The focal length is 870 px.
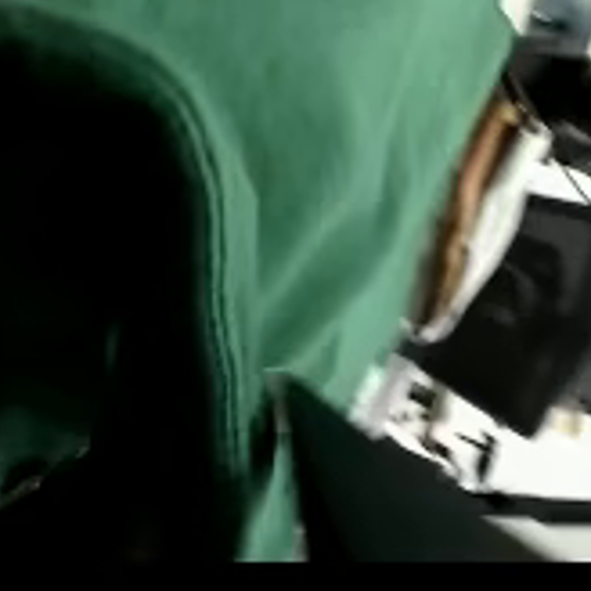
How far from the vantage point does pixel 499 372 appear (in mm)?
1860

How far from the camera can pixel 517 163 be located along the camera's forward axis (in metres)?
1.004

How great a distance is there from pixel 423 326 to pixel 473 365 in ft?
2.714

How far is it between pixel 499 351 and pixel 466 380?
9.3 cm

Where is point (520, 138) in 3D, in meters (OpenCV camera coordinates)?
(0.252, -0.176, 0.985)

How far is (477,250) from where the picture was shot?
106.7cm

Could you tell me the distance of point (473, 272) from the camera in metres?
1.093

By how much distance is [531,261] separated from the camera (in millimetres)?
1857

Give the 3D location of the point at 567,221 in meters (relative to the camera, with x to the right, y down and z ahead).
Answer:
(0.561, -0.153, 1.827)

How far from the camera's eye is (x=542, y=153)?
1033 mm

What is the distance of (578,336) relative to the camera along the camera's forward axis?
1.802 m

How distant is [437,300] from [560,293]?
0.847m

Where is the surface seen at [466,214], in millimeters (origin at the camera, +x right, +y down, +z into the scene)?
(193, -92, 990)

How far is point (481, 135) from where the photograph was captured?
2.982 feet

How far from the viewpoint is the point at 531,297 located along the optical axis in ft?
6.081
